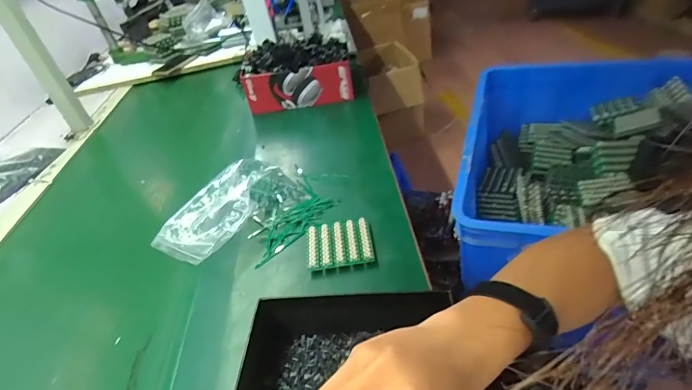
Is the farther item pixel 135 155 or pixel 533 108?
pixel 135 155

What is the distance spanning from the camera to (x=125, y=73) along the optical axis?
1307 mm

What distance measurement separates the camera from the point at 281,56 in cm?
87.9

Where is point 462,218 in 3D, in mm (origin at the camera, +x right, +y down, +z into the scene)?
(178, 36, 612)

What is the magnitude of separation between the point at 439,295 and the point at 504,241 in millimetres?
292

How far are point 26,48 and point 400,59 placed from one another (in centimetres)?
172.3

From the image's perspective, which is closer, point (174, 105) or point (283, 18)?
point (283, 18)

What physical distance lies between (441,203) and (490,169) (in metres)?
0.163

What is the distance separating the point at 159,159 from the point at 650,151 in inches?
61.37

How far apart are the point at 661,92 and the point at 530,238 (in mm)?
651

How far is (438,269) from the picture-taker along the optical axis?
3.051 feet

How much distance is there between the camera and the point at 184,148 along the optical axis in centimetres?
156.0

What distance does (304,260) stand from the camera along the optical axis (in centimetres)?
53.1

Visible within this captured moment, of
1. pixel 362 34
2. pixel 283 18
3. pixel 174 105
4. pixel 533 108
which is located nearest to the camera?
pixel 533 108

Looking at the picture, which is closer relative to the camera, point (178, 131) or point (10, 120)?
point (10, 120)

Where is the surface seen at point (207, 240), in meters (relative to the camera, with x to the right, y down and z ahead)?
(-0.191, 0.062, 0.553)

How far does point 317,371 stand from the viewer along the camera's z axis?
0.370 meters

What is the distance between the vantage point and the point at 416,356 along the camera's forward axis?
0.745 feet

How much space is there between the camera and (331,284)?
50.9 centimetres

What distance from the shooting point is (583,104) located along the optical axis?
105.2 centimetres

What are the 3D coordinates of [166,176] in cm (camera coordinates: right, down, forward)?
(-73.7, -7.4, 165.0)

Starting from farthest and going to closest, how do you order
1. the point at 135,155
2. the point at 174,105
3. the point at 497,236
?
1. the point at 135,155
2. the point at 174,105
3. the point at 497,236

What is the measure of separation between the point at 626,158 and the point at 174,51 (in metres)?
1.287
